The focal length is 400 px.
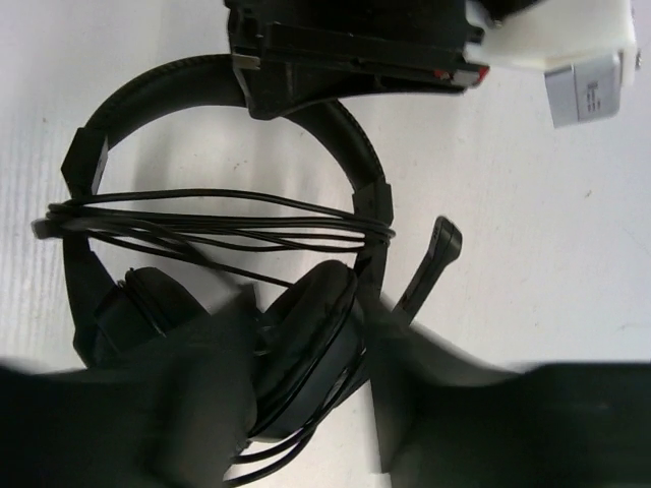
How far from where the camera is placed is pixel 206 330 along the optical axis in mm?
96

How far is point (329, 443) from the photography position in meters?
0.334

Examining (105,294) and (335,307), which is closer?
(105,294)

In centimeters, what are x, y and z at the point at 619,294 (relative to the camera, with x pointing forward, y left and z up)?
(46.1, -34.4, -5.2)

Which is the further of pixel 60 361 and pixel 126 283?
pixel 60 361

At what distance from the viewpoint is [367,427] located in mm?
103

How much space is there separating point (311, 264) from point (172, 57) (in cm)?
17.6

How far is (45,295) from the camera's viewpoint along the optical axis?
0.820 ft

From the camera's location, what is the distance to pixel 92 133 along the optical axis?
0.551ft

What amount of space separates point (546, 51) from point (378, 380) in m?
0.131

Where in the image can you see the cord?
(224, 219)

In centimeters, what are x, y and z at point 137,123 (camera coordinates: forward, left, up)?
(18.5, 8.8, 5.9)

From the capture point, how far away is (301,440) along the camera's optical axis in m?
0.178

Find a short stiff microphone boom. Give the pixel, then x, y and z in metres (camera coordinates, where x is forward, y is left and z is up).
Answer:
(427, 264), at (0.179, -0.046, -0.007)

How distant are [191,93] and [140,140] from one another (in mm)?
90

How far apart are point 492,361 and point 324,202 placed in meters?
0.238

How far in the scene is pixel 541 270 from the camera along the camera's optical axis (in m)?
0.410

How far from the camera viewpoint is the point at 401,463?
73 millimetres

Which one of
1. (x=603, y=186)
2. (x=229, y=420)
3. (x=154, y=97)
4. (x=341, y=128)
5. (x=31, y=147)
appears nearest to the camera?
(x=229, y=420)
